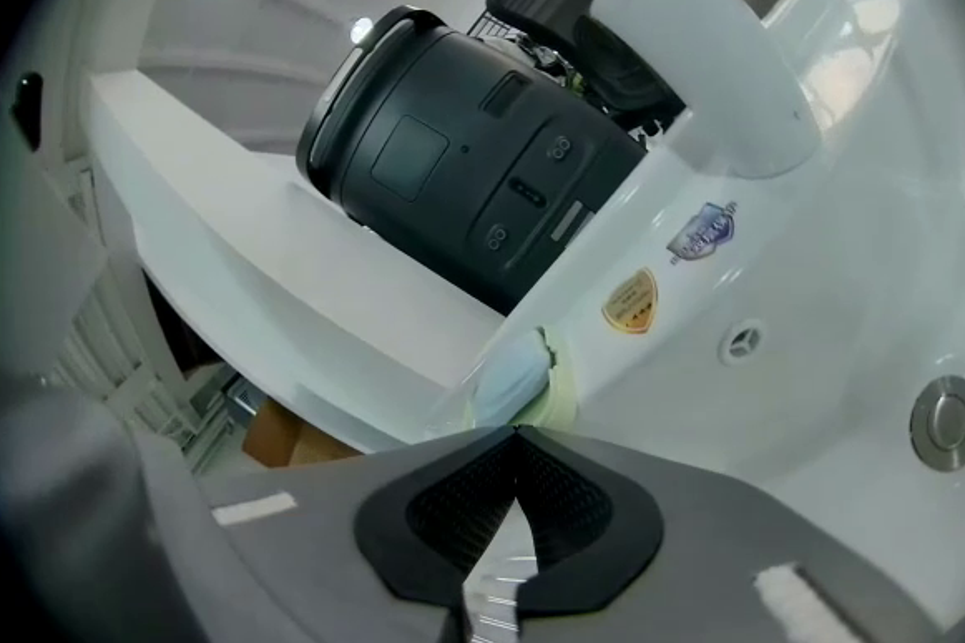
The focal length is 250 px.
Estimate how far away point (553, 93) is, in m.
0.433
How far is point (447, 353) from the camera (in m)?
0.369
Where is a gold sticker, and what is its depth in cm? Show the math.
Position in the image: (628, 309)
Edges: (614, 327), (655, 286)
Span in the image = √((655 − 614)² + (327 − 286)²) = 58 px
Physical span ≈ 3.3 cm
Depth = focal length × physical span / span in the image = 250 × 3.3 / 58 = 14.2 cm
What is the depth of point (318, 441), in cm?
93.7
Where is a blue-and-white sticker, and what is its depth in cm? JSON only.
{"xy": [710, 230], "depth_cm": 11.0}
